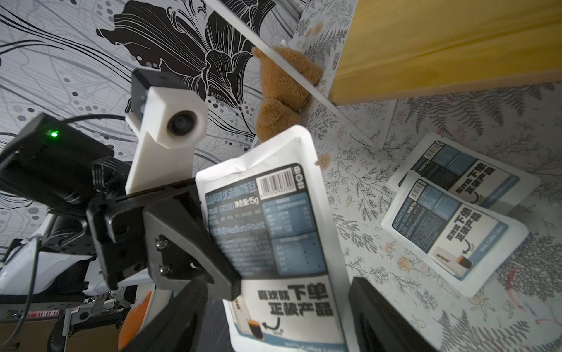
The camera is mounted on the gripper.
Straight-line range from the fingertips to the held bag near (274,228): 27 millimeters.
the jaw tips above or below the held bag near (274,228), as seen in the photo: Below.
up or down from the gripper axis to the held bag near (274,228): Up.
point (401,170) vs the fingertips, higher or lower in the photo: Higher.
